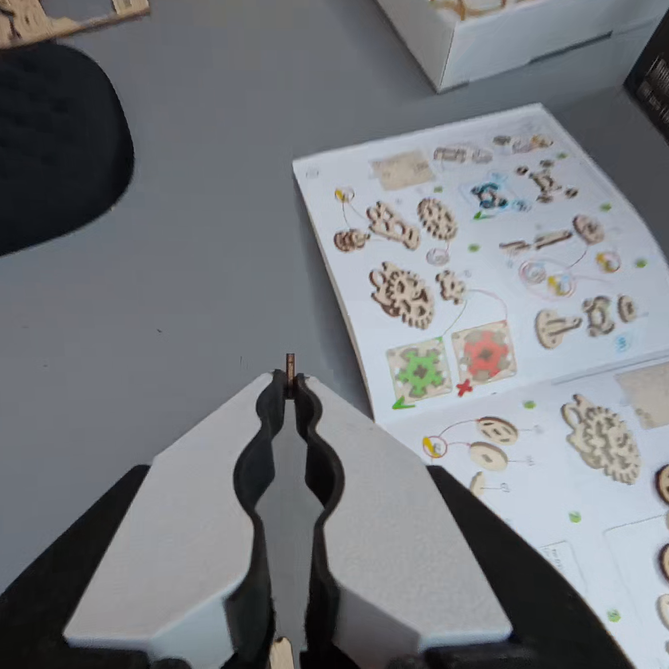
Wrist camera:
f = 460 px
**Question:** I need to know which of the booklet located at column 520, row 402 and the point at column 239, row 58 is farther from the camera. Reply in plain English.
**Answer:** The point at column 239, row 58 is the farther one.

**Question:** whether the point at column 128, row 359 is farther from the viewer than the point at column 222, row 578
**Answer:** Yes

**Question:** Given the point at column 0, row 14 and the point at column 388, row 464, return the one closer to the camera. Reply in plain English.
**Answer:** The point at column 388, row 464 is in front.

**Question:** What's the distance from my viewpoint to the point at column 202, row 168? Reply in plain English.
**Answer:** Its depth is about 267 mm.

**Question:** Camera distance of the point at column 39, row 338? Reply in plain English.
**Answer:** Close to 215 mm.

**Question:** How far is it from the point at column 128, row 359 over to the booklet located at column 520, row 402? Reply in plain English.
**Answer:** About 179 mm apart.

